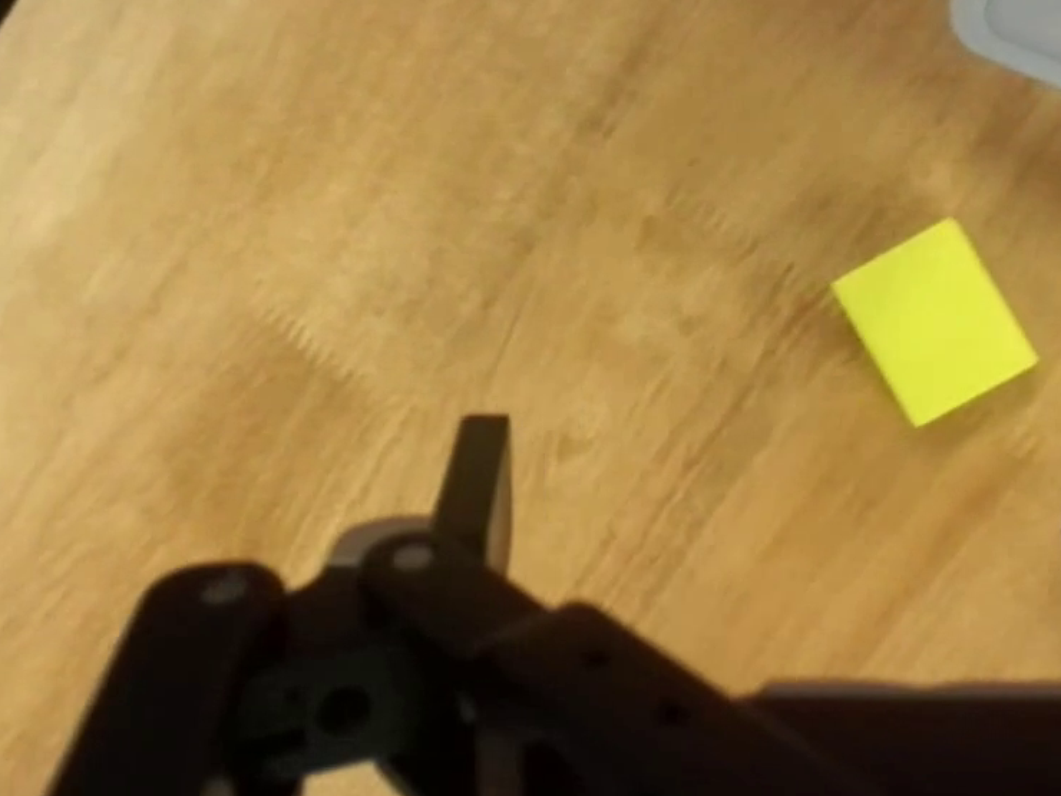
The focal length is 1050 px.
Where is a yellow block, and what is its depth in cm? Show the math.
Position in the image: (934, 323)
Edge pixels: (890, 248), (978, 398)
Apparent size = sqrt((978 - 890)**2 + (398 - 248)**2) = 174 px
Real size ~ 3.5 cm
Depth = focal length * real size / apparent size = 1050 * 3.5 / 174 = 21.1 cm
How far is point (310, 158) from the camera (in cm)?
26.0
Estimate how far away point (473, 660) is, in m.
0.094
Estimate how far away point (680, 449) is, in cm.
24.7
